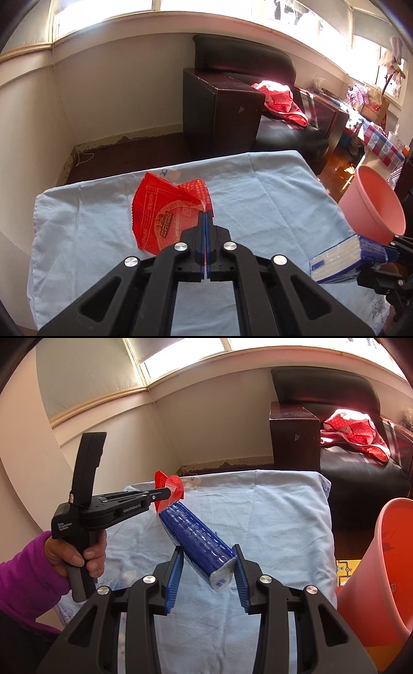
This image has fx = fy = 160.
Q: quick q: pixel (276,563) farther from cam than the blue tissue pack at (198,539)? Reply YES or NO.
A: YES
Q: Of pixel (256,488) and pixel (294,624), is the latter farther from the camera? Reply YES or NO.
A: NO
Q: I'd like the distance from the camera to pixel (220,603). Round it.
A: about 16 cm
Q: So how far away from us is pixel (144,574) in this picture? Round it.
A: about 22 cm
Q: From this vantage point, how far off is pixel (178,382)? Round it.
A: about 95 cm
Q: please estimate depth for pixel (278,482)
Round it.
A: about 28 cm
